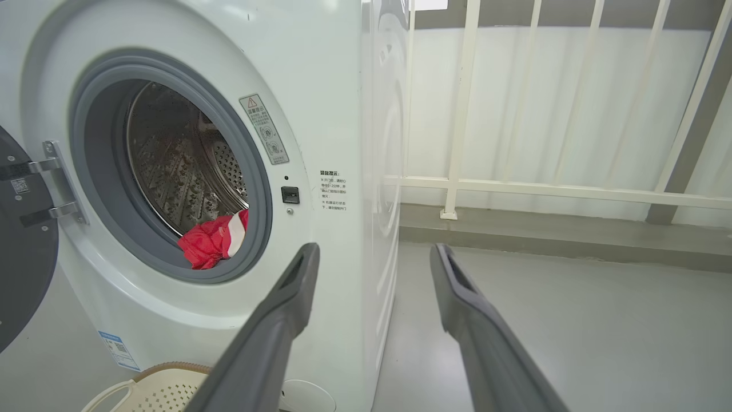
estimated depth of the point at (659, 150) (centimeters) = 106.5
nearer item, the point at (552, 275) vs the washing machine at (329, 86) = washing machine at (329, 86)
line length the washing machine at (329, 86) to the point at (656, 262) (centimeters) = 145.5
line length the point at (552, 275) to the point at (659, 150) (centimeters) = 69.3
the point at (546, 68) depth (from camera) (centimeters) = 107.5
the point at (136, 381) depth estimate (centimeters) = 49.3
